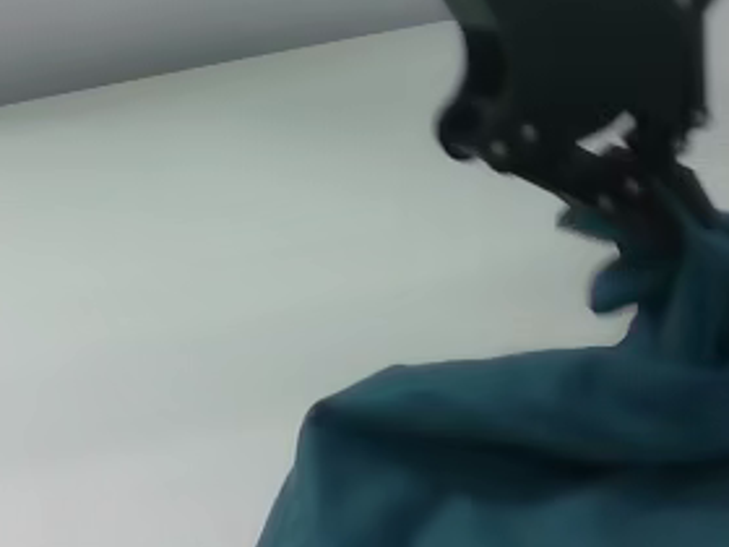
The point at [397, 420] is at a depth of 53.3 cm.
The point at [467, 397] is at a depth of 53.9 cm.
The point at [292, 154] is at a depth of 73.3 cm.
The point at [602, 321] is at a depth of 59.8 cm.
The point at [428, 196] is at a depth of 68.9 cm.
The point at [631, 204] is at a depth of 51.5 cm.
